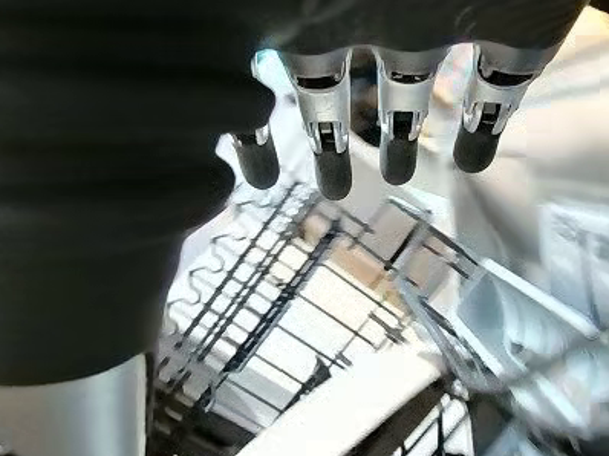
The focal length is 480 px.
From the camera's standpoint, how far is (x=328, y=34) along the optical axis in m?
0.088

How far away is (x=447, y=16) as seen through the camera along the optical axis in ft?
0.266

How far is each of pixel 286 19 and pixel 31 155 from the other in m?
0.034

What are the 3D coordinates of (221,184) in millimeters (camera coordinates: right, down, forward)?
(-11, -6, 69)

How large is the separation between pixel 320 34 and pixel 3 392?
0.076 metres

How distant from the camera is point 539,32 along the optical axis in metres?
0.088

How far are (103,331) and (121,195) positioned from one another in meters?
0.023

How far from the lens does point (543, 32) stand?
0.289 ft

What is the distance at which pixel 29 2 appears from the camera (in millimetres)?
47

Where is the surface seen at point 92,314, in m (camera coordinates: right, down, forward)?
(-0.030, 0.012, 0.069)

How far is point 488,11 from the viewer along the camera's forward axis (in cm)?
8.0

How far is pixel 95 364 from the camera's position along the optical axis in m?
0.074

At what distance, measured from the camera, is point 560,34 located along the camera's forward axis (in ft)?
0.295

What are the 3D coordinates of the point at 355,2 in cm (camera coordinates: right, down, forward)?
(0.8, -3.2, 7.5)

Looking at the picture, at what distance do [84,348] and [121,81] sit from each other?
0.128 feet

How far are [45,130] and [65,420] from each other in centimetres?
4.8

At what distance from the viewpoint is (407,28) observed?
0.271ft
